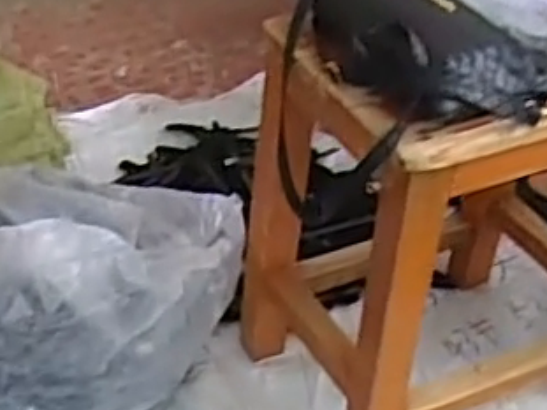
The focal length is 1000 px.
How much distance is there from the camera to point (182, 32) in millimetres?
1573

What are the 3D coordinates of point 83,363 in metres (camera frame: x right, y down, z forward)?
(-0.162, 0.135, 0.842)

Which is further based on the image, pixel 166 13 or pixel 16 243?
pixel 166 13

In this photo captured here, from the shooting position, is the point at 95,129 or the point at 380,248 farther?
the point at 95,129

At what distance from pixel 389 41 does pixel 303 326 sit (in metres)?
0.311

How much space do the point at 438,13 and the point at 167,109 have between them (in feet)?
2.192

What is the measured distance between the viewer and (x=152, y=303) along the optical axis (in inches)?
34.54

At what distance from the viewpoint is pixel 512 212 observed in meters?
1.090

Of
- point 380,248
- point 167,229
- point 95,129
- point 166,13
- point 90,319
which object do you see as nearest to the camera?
point 380,248

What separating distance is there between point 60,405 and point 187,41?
0.831m

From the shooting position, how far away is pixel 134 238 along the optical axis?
0.965m

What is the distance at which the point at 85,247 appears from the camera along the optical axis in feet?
2.788

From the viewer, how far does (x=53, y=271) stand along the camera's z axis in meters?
0.838

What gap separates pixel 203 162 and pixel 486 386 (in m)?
0.475

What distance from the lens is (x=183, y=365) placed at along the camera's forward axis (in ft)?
3.172

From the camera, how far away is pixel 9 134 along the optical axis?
1264 millimetres

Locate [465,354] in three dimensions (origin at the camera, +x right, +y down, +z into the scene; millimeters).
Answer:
(200, 157, 1073)

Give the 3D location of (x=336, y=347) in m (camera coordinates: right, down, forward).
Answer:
(0.056, 0.128, 0.906)

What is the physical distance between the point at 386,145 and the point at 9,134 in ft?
2.249

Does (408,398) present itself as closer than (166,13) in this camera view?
Yes

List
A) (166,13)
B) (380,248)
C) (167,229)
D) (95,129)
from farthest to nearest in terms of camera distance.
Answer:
(166,13)
(95,129)
(167,229)
(380,248)

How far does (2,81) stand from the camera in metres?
1.369

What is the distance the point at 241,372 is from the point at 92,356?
0.733 ft
